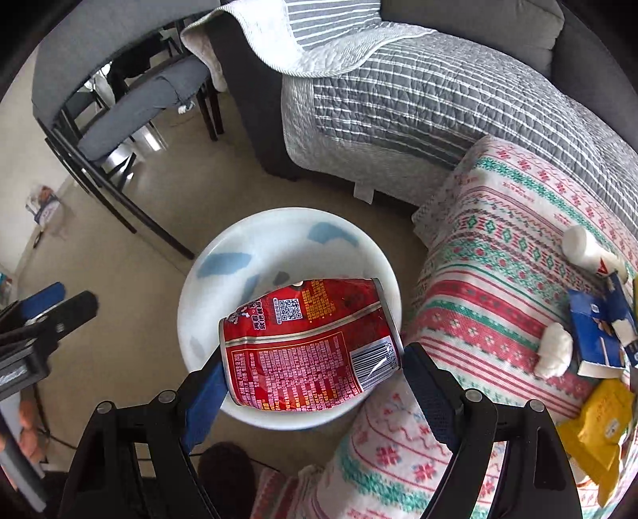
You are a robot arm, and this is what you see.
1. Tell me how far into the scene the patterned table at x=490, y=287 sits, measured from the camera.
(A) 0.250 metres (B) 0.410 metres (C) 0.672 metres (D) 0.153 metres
D
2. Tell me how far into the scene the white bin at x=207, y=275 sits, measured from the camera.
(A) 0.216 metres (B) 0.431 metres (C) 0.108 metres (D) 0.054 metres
A
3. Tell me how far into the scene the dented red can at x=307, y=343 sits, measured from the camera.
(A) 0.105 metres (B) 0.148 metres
A
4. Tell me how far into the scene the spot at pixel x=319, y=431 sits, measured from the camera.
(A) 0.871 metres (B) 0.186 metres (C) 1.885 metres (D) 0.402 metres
D
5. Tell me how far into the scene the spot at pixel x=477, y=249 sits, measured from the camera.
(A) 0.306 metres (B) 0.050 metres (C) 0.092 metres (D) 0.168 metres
D
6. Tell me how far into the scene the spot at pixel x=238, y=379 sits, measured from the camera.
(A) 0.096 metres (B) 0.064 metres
A
